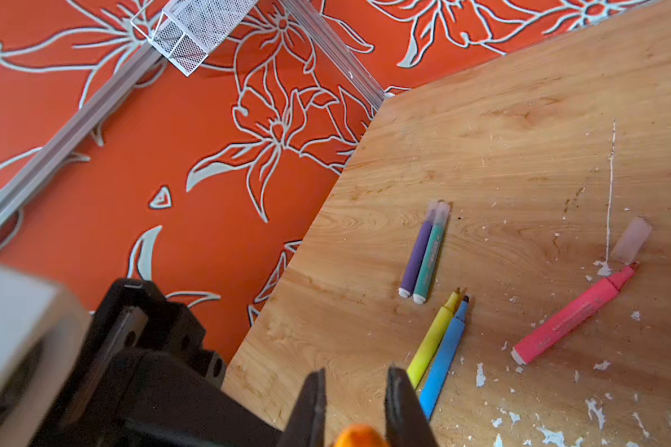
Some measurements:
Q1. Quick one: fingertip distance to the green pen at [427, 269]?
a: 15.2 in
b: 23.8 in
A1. a

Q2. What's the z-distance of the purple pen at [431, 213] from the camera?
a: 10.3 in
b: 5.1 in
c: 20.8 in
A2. c

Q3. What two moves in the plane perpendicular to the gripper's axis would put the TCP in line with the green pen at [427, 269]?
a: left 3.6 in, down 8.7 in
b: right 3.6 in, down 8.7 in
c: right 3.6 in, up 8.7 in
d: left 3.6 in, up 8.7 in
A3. b

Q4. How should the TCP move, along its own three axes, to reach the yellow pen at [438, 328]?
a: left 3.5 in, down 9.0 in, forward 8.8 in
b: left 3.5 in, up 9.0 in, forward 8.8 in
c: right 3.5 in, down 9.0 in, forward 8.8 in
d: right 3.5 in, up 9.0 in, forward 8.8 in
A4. c

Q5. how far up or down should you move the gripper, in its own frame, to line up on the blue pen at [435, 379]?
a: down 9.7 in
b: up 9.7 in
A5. a

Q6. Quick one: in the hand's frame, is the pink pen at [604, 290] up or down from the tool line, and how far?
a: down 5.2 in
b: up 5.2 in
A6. a

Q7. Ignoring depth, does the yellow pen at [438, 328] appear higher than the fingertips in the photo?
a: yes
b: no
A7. a

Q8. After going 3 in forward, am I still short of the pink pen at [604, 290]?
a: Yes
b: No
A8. a

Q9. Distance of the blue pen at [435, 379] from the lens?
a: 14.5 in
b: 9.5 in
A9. a

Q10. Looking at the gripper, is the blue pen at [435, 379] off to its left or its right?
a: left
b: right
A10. b

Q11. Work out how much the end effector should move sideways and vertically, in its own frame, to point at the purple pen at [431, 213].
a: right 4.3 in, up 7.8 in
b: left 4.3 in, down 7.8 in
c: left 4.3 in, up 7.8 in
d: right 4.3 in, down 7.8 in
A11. d

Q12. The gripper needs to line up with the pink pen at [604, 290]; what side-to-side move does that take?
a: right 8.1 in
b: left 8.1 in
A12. a

